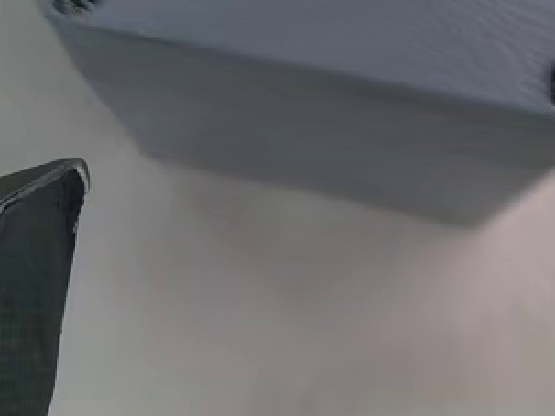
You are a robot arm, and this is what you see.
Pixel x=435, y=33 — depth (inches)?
The depth is 3.6 in.
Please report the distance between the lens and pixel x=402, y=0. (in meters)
Maybe 0.093 m.
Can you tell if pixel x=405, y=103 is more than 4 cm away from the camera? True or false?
true
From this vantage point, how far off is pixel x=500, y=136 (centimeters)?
Roughly 10.0 cm.
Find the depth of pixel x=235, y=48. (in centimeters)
Close to 9.2 cm.
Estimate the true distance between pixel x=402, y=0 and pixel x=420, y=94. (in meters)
About 0.013 m apart.
